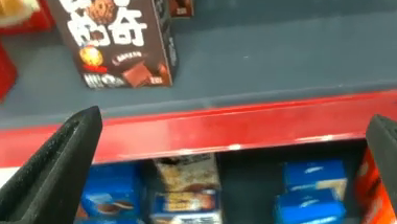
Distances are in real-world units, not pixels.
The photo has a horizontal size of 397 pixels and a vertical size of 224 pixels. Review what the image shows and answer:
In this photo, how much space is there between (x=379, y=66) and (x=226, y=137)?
14.9 centimetres

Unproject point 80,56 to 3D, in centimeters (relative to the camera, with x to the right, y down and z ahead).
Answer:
(-10.2, -4.7, 30.4)

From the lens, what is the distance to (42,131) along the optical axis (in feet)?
0.997

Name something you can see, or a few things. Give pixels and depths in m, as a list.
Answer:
- brown box [108,12]: 0.272 m

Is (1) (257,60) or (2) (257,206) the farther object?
(2) (257,206)

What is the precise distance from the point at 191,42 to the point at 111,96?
10.6cm

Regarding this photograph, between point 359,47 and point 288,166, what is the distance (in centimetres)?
27.5

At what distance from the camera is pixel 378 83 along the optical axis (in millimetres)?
288

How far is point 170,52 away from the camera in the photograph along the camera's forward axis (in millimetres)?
306

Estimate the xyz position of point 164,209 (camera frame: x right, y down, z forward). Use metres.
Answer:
(-0.052, 0.144, 0.505)

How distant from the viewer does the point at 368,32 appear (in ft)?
1.133

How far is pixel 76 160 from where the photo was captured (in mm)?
105

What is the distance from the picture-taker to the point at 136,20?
0.273 m

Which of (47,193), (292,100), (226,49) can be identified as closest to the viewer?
(47,193)

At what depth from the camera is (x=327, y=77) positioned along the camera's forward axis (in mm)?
299

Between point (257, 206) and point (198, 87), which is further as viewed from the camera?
point (257, 206)

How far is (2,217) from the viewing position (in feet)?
0.266

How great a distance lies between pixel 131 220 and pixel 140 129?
0.339 m
